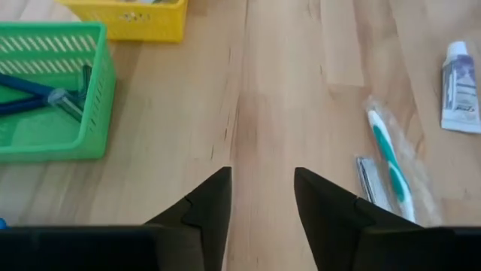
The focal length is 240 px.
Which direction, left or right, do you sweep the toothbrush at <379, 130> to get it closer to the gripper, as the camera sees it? left
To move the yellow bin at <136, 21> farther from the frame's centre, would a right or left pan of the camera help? right
